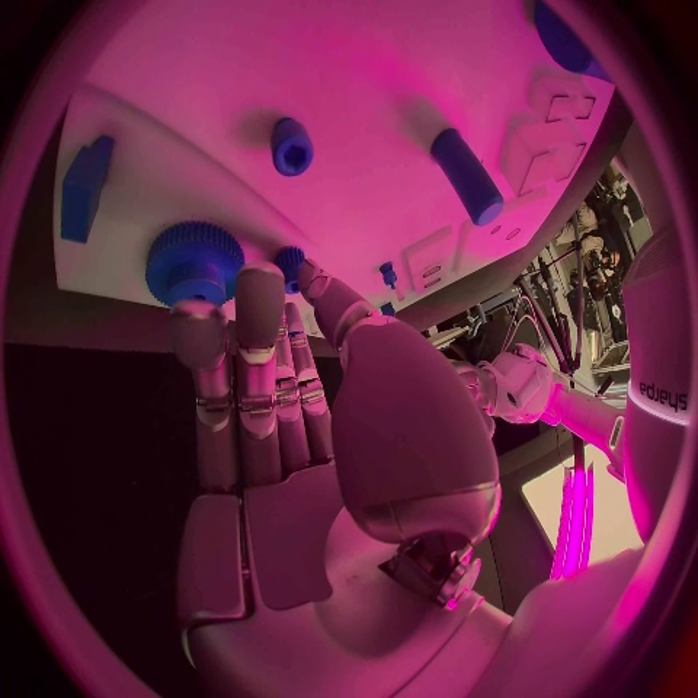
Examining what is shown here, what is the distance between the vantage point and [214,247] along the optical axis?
0.080m

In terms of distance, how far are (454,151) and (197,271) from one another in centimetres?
13.8

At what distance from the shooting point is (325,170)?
79mm

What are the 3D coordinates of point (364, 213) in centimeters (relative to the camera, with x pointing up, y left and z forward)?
(6.7, -1.3, 11.0)

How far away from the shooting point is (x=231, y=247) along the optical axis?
8.9cm

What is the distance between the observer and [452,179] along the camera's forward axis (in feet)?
0.258

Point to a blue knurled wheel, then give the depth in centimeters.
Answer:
(192, 262), 7.7 centimeters

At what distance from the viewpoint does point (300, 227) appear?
10.4 centimetres

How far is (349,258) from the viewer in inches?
5.72

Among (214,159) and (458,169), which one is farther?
(458,169)

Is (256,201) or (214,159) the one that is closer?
(214,159)

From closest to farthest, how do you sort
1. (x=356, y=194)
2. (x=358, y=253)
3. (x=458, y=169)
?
(x=458, y=169), (x=356, y=194), (x=358, y=253)

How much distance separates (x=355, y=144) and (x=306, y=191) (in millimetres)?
30

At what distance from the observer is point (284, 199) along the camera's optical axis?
85 millimetres

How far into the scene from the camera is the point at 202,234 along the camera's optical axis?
74 mm

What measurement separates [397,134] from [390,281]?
115mm

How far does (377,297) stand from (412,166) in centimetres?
14.4

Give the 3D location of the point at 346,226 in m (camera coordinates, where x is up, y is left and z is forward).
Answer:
(0.062, -0.002, 0.115)
